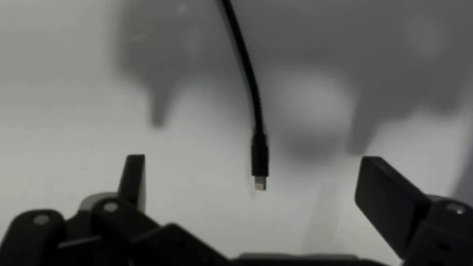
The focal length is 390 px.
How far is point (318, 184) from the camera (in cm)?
18.8
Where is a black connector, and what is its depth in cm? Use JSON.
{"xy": [260, 146], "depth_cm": 18.2}
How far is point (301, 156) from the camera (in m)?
0.187
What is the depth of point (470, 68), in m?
0.171
